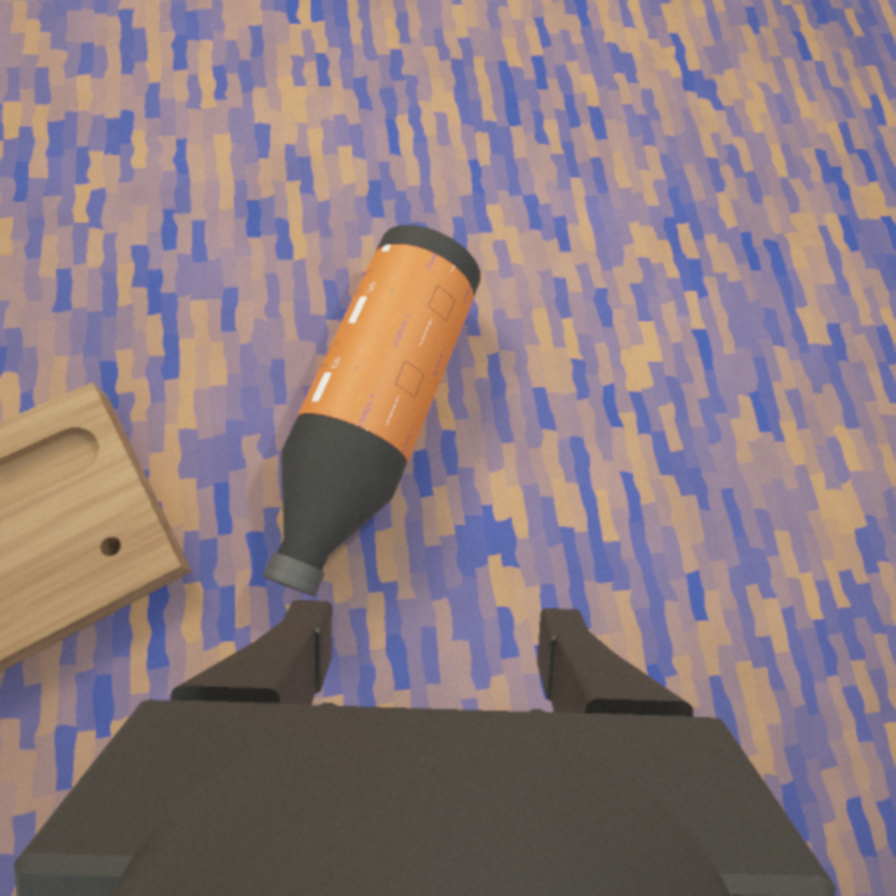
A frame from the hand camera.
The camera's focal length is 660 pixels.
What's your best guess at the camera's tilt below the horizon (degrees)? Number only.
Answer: 72
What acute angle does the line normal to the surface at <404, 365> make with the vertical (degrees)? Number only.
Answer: 25
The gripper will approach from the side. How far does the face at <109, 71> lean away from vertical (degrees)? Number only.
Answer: 90
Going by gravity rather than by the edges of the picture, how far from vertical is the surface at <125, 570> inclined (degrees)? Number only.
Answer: 90
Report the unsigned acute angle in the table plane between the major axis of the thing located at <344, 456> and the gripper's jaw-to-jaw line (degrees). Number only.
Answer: 72
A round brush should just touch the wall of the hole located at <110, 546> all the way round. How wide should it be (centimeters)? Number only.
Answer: 1.1
